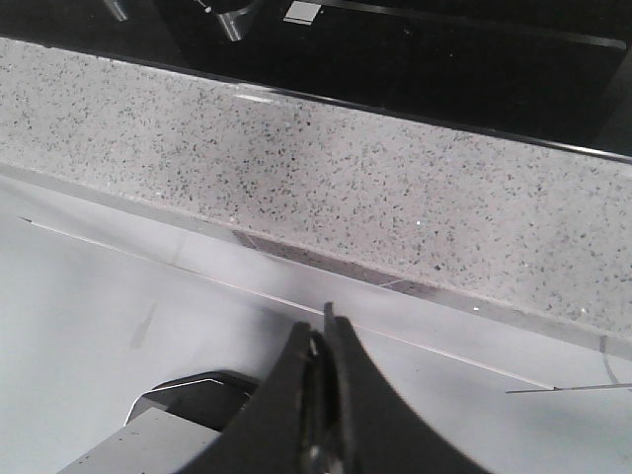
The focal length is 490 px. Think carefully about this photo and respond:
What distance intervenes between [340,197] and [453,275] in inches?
2.76

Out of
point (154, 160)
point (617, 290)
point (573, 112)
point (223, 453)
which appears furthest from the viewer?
point (154, 160)

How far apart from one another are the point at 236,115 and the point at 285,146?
3.8 cm

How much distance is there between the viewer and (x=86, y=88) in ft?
1.020

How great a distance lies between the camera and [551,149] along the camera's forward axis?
249 millimetres

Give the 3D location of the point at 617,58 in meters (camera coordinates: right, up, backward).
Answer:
(0.157, 0.086, -0.253)

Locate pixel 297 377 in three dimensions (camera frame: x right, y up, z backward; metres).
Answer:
(-0.003, -0.027, -0.086)

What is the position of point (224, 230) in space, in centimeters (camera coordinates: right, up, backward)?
(-5.0, -0.3, -27.4)

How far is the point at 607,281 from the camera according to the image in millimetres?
225

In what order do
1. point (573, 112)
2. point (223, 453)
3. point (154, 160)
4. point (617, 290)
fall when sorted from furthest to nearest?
point (154, 160)
point (573, 112)
point (617, 290)
point (223, 453)

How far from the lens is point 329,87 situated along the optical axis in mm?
277

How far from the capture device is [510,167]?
0.250 meters

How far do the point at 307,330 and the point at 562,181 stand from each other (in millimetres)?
190

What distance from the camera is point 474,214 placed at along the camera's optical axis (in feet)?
0.802

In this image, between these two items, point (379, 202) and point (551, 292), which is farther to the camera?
point (379, 202)

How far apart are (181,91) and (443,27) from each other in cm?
15.9

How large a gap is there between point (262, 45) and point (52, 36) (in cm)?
14.8

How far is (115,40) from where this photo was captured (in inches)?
12.47

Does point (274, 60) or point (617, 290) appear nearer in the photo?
point (617, 290)

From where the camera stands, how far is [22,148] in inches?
11.91

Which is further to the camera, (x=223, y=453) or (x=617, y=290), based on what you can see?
(x=617, y=290)

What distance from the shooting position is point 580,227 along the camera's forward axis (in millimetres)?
235

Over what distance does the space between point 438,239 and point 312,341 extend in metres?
0.157
